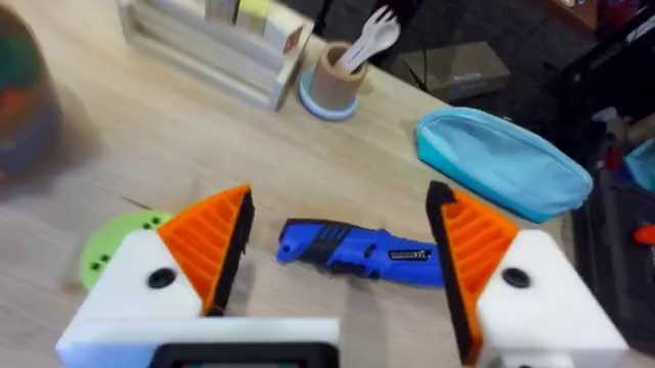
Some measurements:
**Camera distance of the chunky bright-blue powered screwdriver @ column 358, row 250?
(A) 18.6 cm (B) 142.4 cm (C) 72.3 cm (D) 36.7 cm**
(D)

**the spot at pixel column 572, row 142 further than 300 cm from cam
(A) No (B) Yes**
(A)

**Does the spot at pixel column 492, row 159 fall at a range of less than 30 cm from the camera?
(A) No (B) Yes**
(A)

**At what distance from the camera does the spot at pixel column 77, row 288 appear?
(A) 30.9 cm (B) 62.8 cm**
(A)

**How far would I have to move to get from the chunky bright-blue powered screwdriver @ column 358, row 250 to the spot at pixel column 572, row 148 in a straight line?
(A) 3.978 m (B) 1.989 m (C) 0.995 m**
(B)

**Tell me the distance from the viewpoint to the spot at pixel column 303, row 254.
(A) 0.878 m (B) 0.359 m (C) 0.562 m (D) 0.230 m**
(B)

